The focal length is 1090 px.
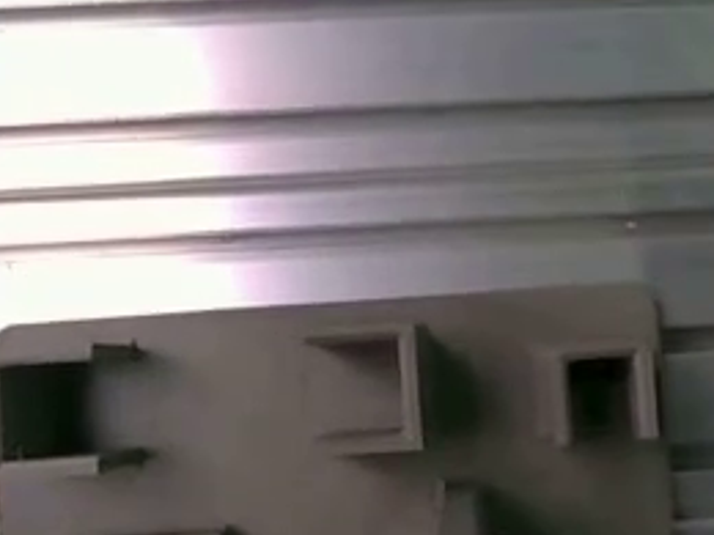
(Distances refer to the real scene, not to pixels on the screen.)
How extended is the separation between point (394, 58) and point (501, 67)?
36 mm

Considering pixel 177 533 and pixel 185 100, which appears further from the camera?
pixel 185 100

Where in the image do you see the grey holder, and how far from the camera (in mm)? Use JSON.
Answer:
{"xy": [284, 500], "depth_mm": 355}

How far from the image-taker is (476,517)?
13.12 inches

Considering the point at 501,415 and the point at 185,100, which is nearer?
the point at 501,415

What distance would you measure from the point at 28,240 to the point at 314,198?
9.5cm

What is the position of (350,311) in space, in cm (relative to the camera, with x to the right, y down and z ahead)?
(-0.1, 1.5, 36.2)

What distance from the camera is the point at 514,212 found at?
363 millimetres

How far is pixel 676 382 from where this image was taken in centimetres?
35.3

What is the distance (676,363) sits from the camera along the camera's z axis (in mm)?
353

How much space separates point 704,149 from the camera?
35.9cm

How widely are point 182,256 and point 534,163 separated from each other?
121mm

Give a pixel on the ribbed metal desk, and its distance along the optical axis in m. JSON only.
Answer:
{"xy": [481, 6], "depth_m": 0.371}

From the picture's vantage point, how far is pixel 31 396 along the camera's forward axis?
35.1 centimetres

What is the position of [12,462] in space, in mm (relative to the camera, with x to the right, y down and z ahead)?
(-98, 56, 328)

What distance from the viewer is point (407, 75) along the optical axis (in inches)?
14.60

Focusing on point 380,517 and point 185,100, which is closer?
point 380,517

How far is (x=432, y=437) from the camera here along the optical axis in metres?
0.35

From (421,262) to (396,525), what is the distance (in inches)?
3.42
